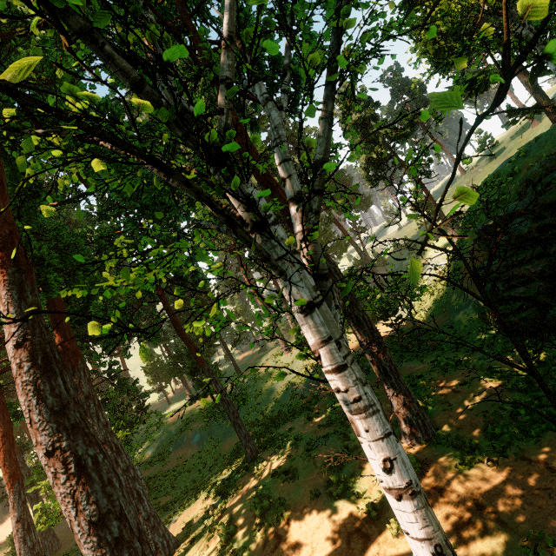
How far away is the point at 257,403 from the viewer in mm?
28656

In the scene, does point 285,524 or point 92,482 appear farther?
point 285,524

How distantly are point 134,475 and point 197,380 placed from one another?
19.7 metres

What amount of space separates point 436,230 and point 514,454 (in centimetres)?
4379

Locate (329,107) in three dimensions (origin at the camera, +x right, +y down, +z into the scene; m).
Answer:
(0.79, -2.60, 4.24)

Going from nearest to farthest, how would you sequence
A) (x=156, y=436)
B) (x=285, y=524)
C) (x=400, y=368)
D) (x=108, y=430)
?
(x=285, y=524), (x=108, y=430), (x=400, y=368), (x=156, y=436)

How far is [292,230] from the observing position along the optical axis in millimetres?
11508

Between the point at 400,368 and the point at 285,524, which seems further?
the point at 400,368

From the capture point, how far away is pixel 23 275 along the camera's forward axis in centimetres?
698

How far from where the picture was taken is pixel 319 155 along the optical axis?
4.50 m

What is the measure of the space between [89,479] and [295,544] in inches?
259

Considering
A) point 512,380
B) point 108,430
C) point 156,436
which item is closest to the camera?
point 512,380

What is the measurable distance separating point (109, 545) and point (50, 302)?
1181cm

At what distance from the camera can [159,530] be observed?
38.6ft

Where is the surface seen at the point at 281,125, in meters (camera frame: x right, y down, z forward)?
(0.07, -2.81, 5.13)

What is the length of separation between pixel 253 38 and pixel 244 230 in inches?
87.6

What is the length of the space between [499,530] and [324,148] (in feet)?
30.1

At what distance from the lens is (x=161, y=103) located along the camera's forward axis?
381 cm

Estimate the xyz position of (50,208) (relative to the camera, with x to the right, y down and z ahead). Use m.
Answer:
(-2.25, -0.68, 2.75)

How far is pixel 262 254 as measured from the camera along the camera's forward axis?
3.92 m

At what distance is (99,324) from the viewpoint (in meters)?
2.73

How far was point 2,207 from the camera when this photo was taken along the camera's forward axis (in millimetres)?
7348

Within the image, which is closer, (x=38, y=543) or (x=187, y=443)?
(x=38, y=543)
